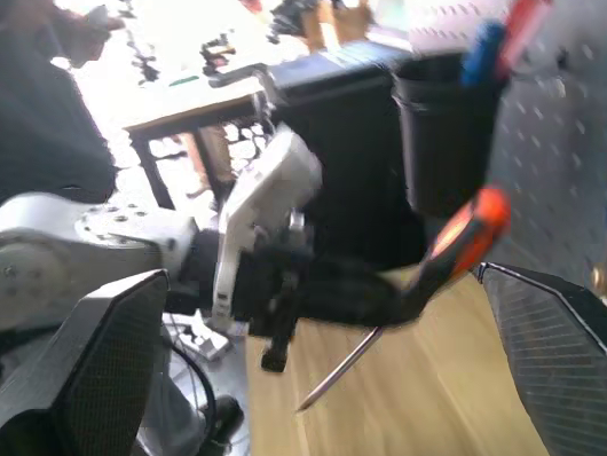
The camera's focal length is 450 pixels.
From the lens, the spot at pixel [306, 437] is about 39 cm away.
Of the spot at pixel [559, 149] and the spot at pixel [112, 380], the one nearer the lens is the spot at pixel [112, 380].
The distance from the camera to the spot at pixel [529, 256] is 42 cm.
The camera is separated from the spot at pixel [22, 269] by 22 cm.
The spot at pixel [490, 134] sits 36 cm from the camera.
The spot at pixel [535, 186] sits 39 cm from the camera.
